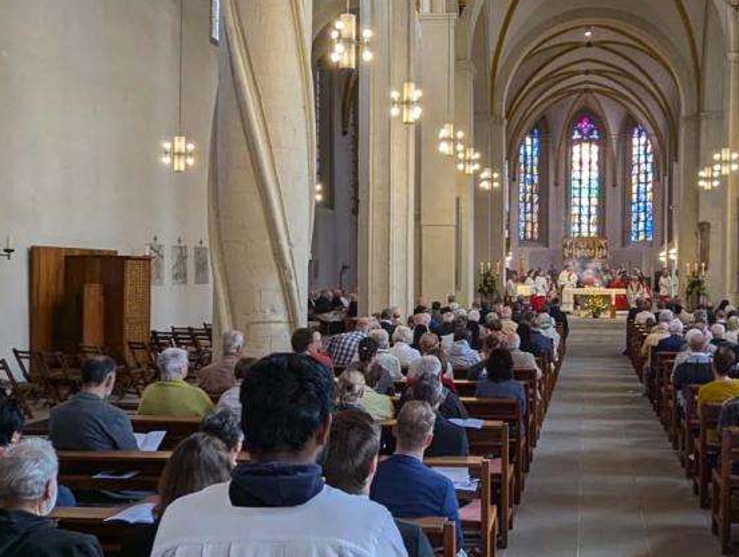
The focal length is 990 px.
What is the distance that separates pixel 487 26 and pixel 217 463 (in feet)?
93.3

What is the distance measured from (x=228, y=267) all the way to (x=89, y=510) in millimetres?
4321

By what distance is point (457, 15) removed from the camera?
871 inches

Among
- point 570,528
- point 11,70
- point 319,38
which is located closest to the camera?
point 570,528

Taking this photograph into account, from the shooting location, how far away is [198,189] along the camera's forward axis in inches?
784

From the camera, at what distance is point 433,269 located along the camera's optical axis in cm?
2271

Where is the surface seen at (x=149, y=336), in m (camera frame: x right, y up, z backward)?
(-3.46, -0.93, -16.80)

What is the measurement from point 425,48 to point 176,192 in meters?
6.38

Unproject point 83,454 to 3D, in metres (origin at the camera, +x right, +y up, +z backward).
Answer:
(-1.47, -0.92, -5.54)

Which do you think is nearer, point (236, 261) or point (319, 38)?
point (236, 261)

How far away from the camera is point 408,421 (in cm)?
441

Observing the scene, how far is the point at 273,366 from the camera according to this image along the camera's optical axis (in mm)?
2458

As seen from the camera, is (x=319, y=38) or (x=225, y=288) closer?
(x=225, y=288)

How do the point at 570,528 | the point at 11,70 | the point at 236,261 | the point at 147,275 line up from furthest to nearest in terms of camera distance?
the point at 147,275, the point at 11,70, the point at 236,261, the point at 570,528

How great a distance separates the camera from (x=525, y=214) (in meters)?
52.8

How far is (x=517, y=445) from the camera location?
7.91m

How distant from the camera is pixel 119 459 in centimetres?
547

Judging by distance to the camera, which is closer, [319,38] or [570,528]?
[570,528]

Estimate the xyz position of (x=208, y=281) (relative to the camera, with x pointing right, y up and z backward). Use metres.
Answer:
(-3.10, -0.05, -20.47)

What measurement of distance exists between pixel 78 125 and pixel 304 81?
781 cm

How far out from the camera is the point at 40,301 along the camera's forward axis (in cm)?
1469

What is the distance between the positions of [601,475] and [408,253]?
8.72 metres

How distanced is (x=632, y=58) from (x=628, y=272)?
9.64m
